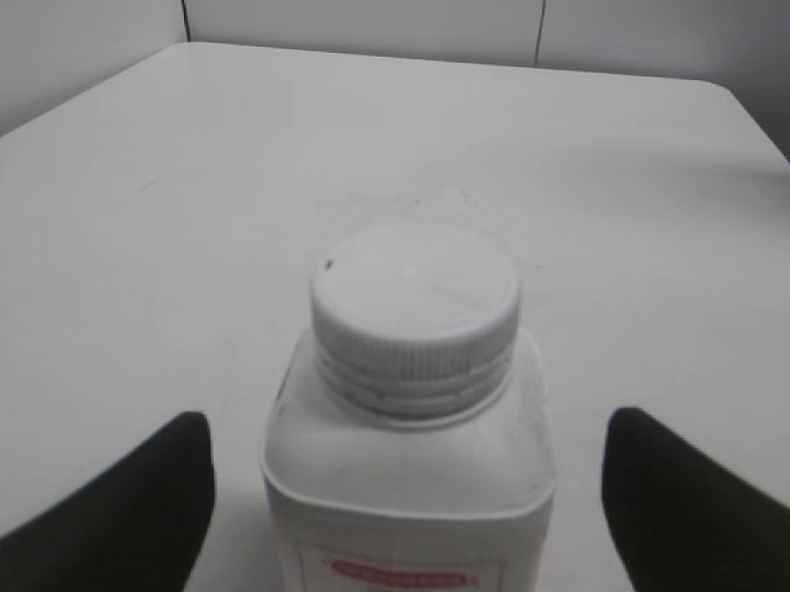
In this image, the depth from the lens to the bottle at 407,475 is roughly 10.7 cm.
